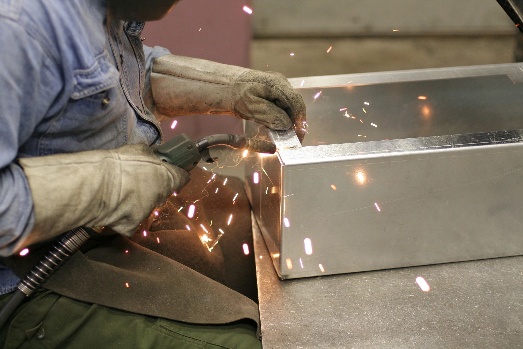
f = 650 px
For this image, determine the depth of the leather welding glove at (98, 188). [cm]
About 117 centimeters.
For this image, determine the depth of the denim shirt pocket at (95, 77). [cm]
About 116 centimeters.
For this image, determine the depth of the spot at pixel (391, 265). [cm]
About 149 centimeters.
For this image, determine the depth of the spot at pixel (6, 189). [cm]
About 108 centimeters.
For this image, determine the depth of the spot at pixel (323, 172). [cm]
About 132 centimeters.
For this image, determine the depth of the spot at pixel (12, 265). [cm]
About 125 centimeters.
